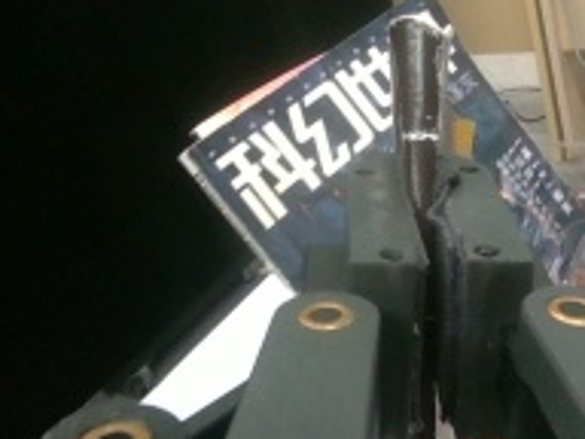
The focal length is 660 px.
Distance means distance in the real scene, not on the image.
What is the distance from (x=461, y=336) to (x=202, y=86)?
4.492 ft

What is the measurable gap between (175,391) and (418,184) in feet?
1.558

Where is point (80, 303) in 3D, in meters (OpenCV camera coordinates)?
(-0.393, 0.154, 1.298)

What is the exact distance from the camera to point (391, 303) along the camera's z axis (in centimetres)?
7.9

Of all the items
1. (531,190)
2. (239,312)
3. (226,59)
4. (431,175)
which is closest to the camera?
(431,175)

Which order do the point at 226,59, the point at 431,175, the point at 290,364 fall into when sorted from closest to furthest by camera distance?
the point at 290,364, the point at 431,175, the point at 226,59

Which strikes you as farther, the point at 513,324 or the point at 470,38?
the point at 470,38

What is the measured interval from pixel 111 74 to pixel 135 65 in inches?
2.08

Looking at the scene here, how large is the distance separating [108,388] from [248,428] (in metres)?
1.385

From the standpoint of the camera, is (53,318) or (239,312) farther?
(53,318)

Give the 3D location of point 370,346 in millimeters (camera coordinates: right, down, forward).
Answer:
(8, 12, 66)

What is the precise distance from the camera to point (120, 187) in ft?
4.321

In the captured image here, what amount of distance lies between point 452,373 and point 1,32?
121.7 cm

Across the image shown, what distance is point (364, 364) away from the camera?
64 mm

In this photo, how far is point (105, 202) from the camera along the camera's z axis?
1301 mm

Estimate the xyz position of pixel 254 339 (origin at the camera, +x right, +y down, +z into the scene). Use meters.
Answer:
(-0.030, 0.097, 0.557)

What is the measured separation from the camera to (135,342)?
1.387m

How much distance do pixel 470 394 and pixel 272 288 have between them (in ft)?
1.732

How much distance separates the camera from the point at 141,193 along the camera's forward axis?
1.348m

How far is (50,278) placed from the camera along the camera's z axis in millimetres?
1255

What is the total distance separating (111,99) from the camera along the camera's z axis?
1.278 m

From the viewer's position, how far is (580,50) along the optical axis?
1.579m

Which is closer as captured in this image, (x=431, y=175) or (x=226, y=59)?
(x=431, y=175)
